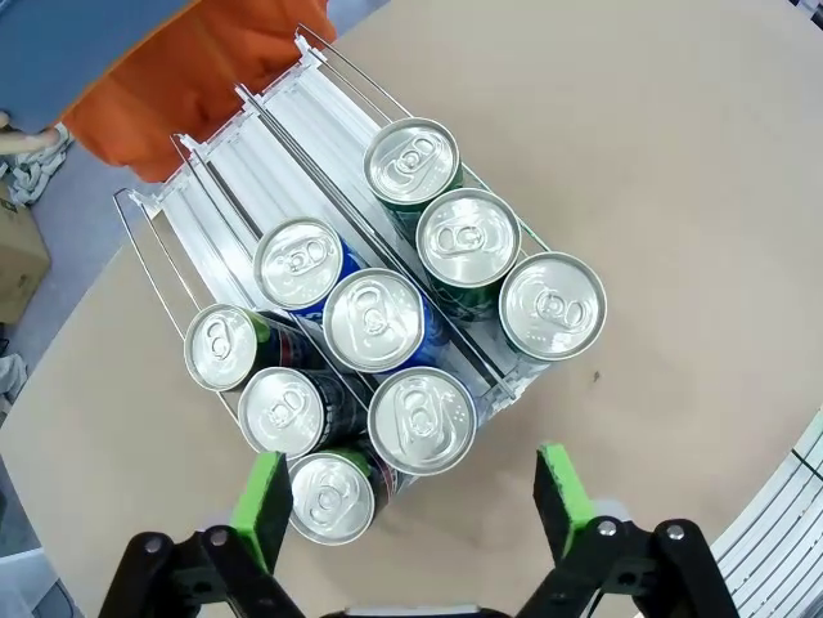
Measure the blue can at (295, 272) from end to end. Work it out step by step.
Physical span ≈ 5.0 cm
Edges: (273, 303), (330, 227)
Span in the image = √((330 − 273)² + (303 − 227)²) = 95 px
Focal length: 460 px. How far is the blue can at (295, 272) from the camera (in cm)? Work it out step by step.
Depth = focal length × physical span ÷ span in the image = 460 × 5.0 ÷ 95 = 24.2 cm
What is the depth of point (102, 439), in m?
0.401
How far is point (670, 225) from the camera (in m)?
0.345
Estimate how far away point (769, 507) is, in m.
0.398
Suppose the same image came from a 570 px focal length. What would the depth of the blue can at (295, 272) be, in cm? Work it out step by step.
Depth = focal length × physical span ÷ span in the image = 570 × 5.0 ÷ 95 = 30.0 cm
